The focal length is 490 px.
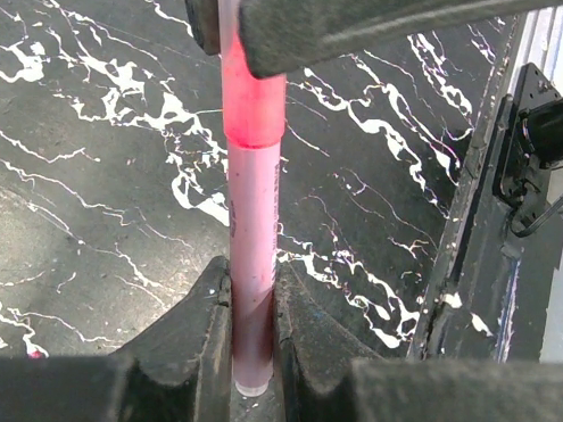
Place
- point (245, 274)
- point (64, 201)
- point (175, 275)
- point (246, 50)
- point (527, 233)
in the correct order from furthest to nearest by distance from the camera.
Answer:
point (527, 233) → point (175, 275) → point (64, 201) → point (245, 274) → point (246, 50)

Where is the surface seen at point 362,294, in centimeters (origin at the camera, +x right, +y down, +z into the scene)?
(5.8, 6.0, 35.8)

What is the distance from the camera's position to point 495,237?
0.467 metres

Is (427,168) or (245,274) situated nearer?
(245,274)

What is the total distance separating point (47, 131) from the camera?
26.0 centimetres

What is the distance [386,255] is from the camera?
380 millimetres

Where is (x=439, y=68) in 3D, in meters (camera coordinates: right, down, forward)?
(0.153, -0.138, 0.482)

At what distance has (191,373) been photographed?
6.5 centimetres

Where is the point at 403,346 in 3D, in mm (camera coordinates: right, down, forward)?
(90, 100, 368)

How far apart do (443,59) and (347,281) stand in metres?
0.266

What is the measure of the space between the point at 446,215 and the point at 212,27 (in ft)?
1.245

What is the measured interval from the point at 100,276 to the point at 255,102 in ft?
0.663

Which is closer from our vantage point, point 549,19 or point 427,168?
point 427,168

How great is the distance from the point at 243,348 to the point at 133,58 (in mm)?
233

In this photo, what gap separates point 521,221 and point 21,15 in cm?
45.6

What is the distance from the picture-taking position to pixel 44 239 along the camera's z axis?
0.246 meters

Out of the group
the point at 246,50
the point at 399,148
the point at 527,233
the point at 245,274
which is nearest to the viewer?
the point at 246,50

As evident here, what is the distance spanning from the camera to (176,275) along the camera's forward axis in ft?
0.924

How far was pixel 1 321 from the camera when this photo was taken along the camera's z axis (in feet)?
0.745

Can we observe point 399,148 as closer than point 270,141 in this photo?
No

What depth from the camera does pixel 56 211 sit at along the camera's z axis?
0.253 m

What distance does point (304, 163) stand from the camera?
1.169 feet

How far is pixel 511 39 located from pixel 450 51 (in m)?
0.133
